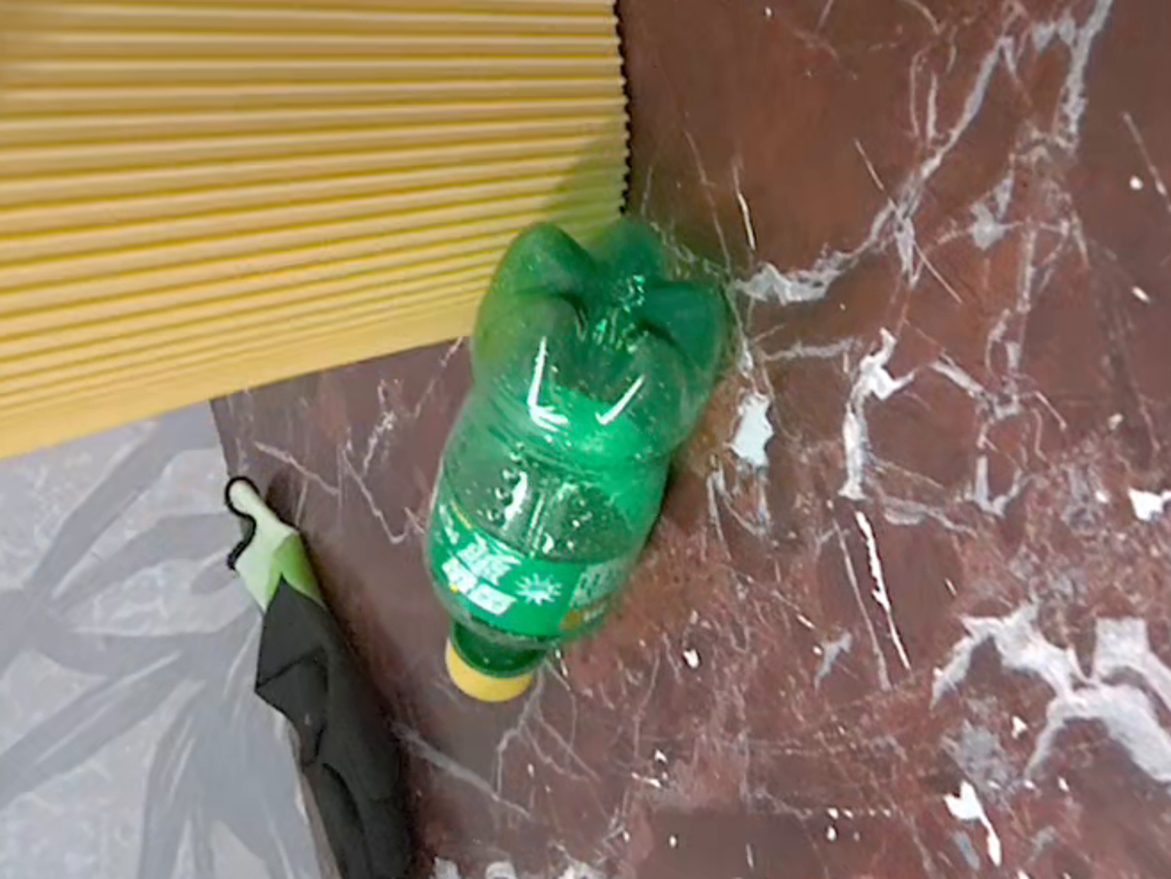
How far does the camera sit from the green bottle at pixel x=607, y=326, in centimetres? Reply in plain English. The range from the camera to the green bottle at pixel x=607, y=326 is 29.1 centimetres.
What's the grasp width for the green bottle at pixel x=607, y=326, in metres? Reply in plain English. Edge to edge, the green bottle at pixel x=607, y=326 spans 0.057 metres.
